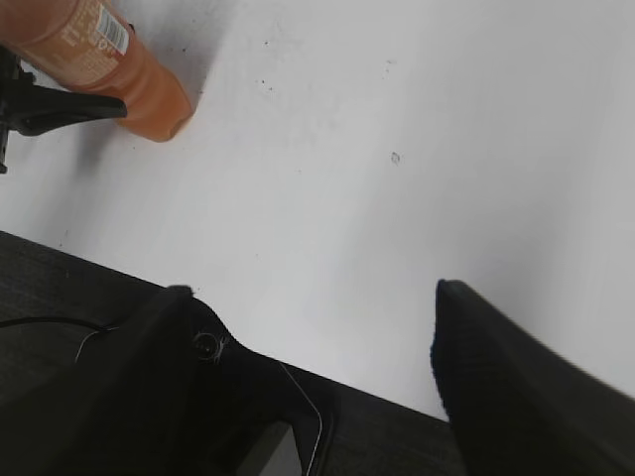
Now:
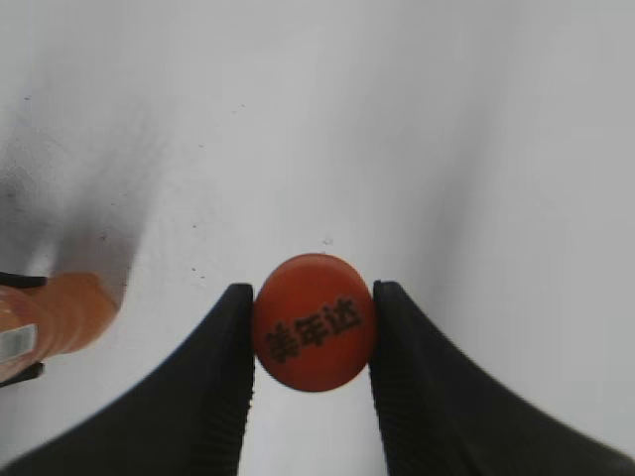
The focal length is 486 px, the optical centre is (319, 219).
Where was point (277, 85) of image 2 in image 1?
out of view
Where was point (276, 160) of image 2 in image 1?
out of view
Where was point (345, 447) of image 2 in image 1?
[398, 253]
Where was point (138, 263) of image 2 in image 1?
[212, 73]
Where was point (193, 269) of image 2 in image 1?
[262, 80]
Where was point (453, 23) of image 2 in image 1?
out of view
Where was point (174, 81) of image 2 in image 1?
out of view
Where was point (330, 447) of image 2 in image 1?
[383, 252]
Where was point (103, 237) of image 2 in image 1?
[184, 49]
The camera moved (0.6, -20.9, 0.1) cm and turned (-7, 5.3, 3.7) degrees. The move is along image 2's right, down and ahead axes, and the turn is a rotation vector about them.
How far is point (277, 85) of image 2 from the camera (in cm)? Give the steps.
Same point in image 1: out of view, so can't triangulate
Depth by eye ≈ 40.7 cm
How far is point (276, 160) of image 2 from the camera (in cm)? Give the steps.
Same point in image 1: out of view, so can't triangulate
Depth by eye ≈ 40.4 cm
